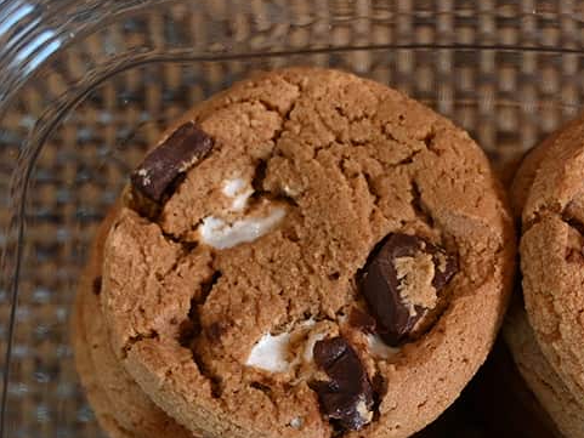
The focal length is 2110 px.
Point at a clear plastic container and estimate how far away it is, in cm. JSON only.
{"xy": [509, 70], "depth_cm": 31.3}
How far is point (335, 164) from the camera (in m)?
0.277
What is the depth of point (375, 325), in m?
0.271
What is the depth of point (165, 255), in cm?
27.4
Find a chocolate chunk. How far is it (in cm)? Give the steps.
Pixel: (404, 283)
Edge pixels: (379, 334), (425, 240)
Span in the image = sqrt((425 - 379)^2 + (334 - 240)^2) = 105 px
Actual span: about 1.3 cm
Depth = focal length * actual span / span in the image = 2110 * 1.3 / 105 = 26.1 cm
